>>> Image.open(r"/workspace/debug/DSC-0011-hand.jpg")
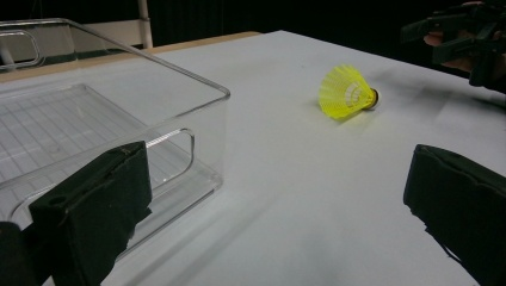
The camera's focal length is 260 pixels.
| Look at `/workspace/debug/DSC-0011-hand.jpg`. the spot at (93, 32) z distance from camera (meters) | 0.258 |
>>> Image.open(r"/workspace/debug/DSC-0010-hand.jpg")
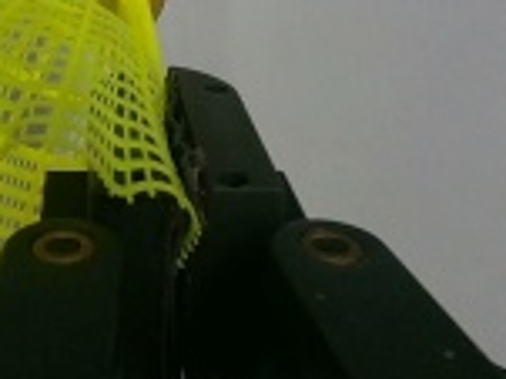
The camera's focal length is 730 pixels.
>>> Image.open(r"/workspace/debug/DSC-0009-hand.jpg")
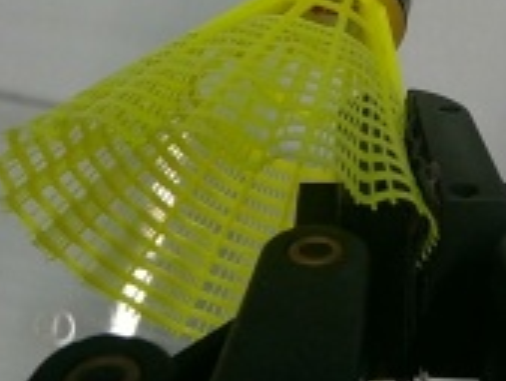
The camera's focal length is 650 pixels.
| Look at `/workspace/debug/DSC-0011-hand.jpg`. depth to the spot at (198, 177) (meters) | 0.182 |
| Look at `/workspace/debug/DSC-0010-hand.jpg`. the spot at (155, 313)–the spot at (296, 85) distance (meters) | 0.101 |
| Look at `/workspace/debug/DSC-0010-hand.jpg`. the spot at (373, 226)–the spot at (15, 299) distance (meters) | 0.119 |
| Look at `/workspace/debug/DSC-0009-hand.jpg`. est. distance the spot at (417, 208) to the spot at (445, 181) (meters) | 0.006 |
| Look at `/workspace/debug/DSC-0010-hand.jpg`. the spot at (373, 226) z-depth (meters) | 0.175 |
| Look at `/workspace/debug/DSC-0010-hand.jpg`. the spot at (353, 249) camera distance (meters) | 0.080 |
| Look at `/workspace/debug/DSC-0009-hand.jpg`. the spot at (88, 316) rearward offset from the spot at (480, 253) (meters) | 0.197 |
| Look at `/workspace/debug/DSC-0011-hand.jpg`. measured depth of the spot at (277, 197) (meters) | 0.204 |
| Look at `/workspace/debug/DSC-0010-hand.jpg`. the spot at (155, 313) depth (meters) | 0.083 |
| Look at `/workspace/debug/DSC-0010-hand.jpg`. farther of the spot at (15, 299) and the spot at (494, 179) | spot at (494, 179) |
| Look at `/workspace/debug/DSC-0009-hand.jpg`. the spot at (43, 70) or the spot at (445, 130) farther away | spot at (43, 70) |
